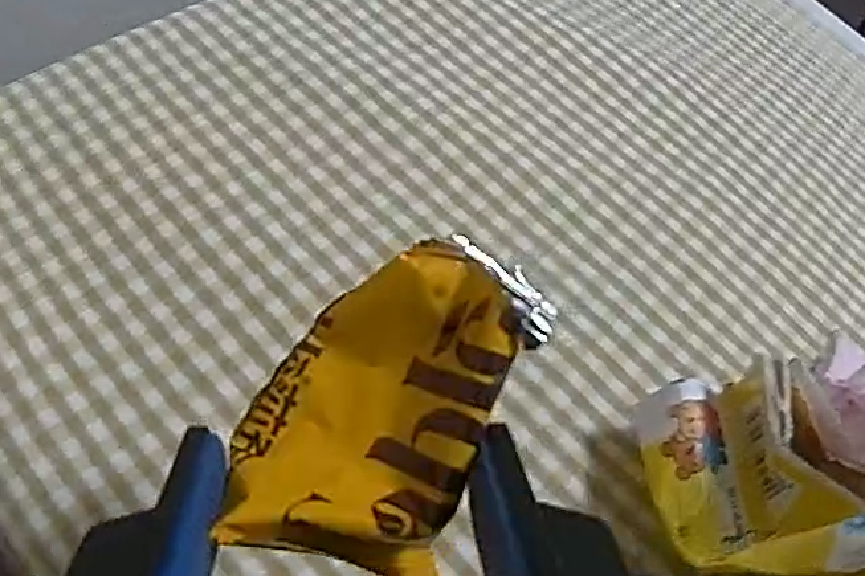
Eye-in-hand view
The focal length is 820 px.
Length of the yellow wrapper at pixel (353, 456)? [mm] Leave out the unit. 51
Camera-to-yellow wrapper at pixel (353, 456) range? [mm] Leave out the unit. 121
